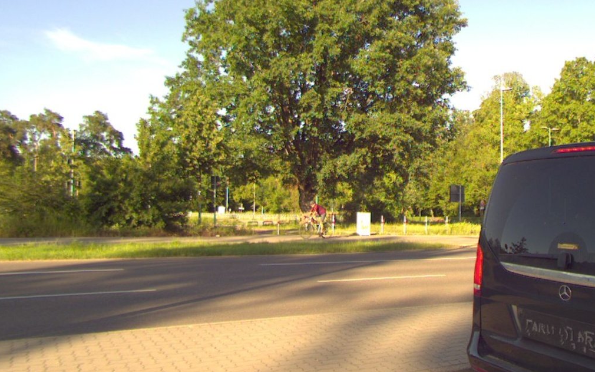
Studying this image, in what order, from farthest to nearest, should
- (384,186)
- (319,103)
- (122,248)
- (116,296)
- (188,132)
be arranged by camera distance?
(384,186), (319,103), (188,132), (122,248), (116,296)

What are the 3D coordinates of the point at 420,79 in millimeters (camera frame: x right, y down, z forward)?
(7809, -6503, 36342)

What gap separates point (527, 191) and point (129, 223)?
23165 millimetres

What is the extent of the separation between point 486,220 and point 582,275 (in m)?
0.92

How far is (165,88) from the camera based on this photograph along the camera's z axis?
43372 mm

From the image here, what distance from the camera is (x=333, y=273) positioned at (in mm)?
11566

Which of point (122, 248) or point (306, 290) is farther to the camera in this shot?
point (122, 248)

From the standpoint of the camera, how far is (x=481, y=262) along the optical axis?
12.5 ft

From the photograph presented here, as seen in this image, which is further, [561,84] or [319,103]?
[561,84]

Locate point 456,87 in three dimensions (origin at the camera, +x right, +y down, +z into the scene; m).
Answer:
(11.24, -6.71, 40.24)

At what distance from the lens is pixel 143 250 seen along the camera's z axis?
16.6m

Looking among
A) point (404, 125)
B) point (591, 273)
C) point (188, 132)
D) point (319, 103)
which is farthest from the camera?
point (404, 125)

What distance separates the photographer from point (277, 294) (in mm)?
8860

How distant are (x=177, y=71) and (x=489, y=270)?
42.1 meters

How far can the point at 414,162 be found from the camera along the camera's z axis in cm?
3629

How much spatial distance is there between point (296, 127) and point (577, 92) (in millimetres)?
49942

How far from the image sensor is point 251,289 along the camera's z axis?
30.7ft

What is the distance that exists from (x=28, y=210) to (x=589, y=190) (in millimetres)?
24205

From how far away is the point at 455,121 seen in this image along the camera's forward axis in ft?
125

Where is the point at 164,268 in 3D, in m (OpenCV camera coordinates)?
(-2.65, 1.61, 12.05)

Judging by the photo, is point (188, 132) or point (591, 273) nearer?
point (591, 273)

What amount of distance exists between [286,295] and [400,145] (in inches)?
1292

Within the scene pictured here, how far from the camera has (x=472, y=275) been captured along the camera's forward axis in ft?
12.8
